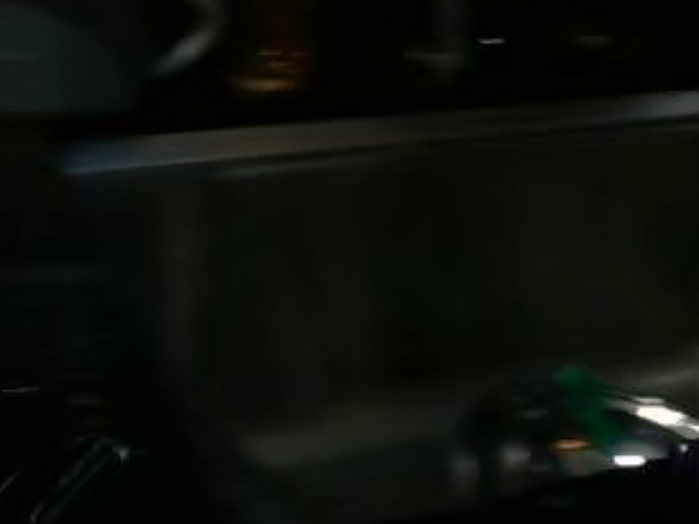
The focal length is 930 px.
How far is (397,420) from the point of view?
58.4 centimetres

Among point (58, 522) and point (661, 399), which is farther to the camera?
point (661, 399)

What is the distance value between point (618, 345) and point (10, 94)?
413 mm

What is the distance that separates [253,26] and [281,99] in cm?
4.3

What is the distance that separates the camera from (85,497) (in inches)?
3.41

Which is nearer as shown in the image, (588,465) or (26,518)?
(26,518)

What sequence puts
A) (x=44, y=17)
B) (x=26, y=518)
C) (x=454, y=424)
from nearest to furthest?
(x=26, y=518) < (x=44, y=17) < (x=454, y=424)

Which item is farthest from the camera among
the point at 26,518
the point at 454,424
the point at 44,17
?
the point at 454,424

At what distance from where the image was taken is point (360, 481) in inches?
21.15

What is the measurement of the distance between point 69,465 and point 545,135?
0.526 m

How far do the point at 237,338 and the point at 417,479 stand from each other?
5.28 inches

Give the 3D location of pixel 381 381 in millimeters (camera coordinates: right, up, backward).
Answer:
(20, -75, -585)

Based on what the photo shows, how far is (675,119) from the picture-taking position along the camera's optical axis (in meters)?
0.618

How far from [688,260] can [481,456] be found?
0.235 m

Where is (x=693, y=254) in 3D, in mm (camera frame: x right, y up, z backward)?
(232, 5, -635)

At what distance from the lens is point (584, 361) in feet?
2.074

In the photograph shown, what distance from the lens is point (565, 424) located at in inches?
20.58

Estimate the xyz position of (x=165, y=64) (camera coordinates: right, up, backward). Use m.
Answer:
(-0.104, 0.110, -0.538)

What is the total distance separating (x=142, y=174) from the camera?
515mm

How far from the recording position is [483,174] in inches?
22.63

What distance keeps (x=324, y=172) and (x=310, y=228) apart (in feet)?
0.109

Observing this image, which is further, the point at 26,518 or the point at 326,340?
the point at 326,340

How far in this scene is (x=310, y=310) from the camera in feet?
1.824
